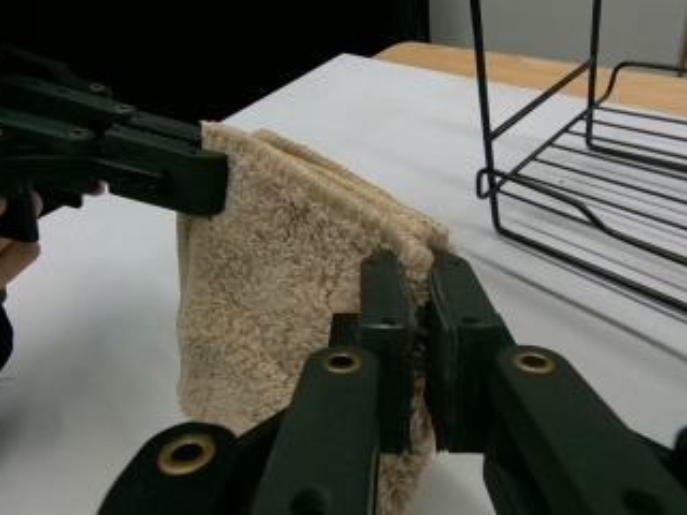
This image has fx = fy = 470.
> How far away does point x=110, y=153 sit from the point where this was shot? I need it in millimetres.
Its depth is about 160 mm.
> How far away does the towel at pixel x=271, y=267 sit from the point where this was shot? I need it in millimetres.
Its depth is about 155 mm.
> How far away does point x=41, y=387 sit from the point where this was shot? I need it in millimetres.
Its depth is about 296 mm.
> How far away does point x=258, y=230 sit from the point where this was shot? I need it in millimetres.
Its depth is about 159 mm.
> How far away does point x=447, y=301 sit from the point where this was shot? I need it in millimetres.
Its depth is about 85 mm.
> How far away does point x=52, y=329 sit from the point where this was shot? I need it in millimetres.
Its depth is about 337 mm.
